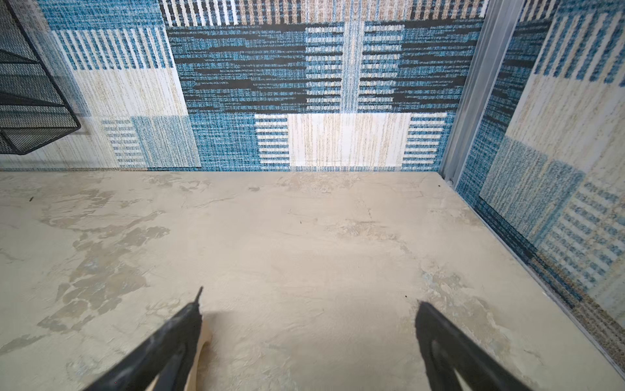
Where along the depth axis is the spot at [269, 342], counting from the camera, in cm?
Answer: 20.3
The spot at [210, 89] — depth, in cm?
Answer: 44.3
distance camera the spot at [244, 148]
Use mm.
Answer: 499
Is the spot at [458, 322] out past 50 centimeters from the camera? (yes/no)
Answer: No.
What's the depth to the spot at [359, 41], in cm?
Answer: 39.4
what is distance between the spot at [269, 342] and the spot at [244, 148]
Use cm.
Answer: 38.6
